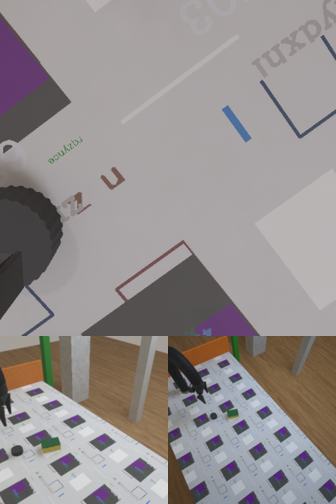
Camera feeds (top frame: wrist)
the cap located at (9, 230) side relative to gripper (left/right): Left.
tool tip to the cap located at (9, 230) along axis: 4.1 in.
